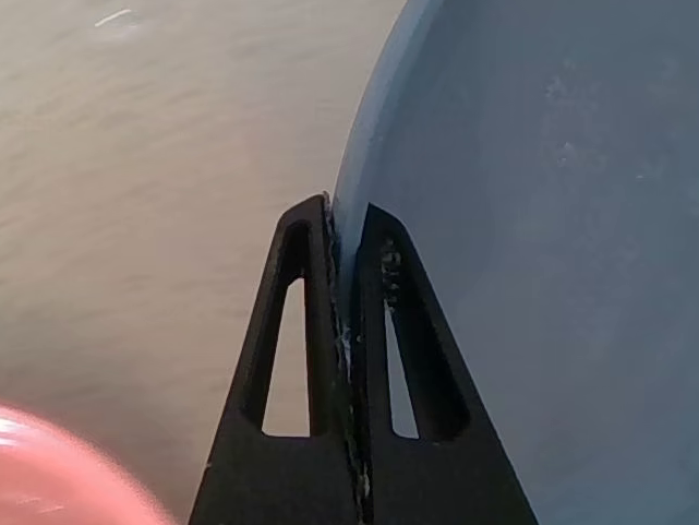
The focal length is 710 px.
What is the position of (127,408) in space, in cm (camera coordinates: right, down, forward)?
(-7.6, 5.0, 23.6)

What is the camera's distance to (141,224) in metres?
0.238

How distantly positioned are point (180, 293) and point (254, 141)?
5.8 centimetres

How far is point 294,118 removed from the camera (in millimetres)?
240

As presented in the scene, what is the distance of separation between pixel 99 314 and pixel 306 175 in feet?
0.282

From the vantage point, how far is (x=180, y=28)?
242 millimetres

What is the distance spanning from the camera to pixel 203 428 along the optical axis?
23.8 cm

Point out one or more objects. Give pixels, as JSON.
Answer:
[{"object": "plate", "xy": [641, 212]}]

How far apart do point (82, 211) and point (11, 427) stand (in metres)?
0.078

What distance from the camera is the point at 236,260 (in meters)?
0.238

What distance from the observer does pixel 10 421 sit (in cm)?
22.6

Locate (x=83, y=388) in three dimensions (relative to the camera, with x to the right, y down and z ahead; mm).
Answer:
(-92, 43, 235)

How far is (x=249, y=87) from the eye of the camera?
241 millimetres

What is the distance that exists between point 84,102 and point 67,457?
0.124 m

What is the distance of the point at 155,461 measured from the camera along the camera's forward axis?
9.30 inches
